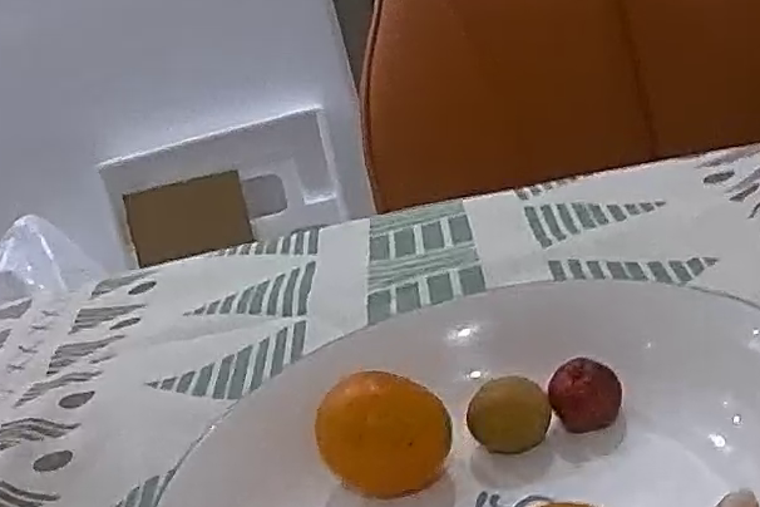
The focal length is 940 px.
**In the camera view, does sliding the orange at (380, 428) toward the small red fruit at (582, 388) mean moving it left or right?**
Right

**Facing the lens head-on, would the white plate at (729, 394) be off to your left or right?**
Left

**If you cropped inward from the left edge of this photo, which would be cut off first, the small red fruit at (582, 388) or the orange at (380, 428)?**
The orange

